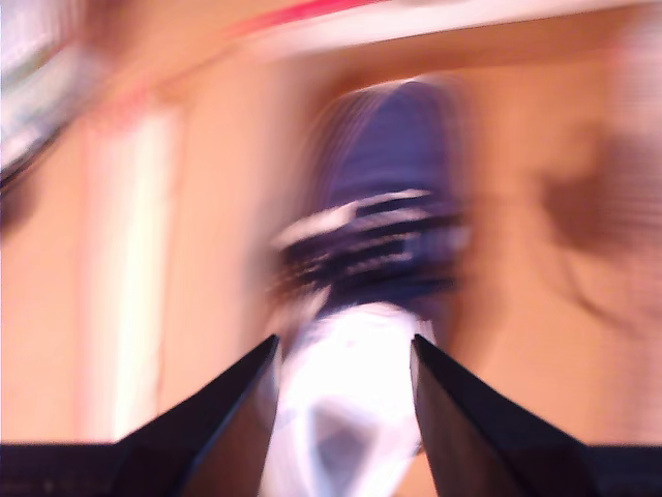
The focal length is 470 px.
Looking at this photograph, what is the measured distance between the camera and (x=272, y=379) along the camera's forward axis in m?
0.118

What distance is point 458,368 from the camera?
109 mm

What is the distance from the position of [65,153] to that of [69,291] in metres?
0.152

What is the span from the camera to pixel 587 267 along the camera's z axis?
0.283m

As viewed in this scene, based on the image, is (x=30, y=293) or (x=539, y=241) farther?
(x=30, y=293)

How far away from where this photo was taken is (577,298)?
28.5 cm

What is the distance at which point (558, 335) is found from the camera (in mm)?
289

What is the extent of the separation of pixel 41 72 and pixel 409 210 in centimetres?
41.8

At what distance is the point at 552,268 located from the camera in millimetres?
291

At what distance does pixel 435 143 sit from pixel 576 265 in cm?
11.4

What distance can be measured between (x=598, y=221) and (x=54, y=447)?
0.297m

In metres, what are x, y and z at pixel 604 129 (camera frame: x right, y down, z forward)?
(0.159, -0.070, 0.281)

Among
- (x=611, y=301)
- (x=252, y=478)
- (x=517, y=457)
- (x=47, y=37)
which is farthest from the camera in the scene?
(x=47, y=37)

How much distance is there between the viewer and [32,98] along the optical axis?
0.487m

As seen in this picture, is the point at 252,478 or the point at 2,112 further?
the point at 2,112

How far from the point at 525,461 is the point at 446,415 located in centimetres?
3.1

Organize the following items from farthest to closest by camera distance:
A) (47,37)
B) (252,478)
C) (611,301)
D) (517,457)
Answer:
(47,37), (611,301), (252,478), (517,457)

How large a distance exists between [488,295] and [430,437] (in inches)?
8.13

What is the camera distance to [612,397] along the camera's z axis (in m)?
0.275

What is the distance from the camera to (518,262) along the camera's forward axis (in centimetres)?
30.0

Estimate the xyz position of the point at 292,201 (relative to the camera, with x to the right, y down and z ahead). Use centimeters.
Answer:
(-3.4, -3.5, 35.2)

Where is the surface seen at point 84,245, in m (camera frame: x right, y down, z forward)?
(-0.267, -0.003, 0.500)
